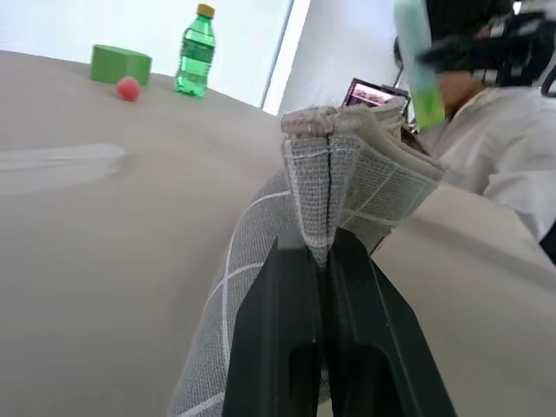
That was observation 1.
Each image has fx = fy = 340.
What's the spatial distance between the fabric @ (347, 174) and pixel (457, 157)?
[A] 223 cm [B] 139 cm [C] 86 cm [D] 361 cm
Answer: C
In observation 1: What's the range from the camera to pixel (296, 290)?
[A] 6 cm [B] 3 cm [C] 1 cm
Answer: A
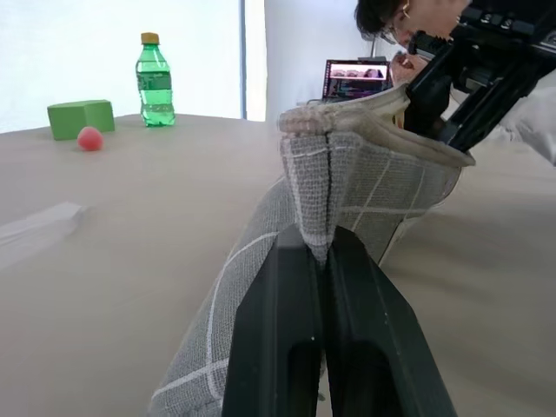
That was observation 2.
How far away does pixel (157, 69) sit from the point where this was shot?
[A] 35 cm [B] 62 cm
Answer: B
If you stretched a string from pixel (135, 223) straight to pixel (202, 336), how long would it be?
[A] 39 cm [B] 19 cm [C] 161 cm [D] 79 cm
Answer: B
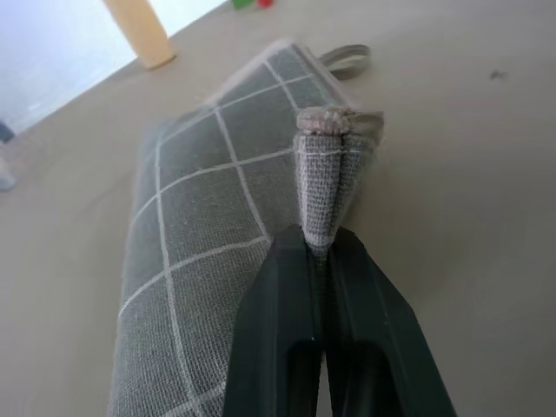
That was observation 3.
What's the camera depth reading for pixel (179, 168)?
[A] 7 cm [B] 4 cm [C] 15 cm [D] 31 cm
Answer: C
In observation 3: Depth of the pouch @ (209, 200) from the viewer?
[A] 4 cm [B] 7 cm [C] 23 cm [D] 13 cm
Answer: D
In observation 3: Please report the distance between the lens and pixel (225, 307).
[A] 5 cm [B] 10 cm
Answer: B
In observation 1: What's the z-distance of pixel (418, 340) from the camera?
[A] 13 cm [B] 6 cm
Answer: B
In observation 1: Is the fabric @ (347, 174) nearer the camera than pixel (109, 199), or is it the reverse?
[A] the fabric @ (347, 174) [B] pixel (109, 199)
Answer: A
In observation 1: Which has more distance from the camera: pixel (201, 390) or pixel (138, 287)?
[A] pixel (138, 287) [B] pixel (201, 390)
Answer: A
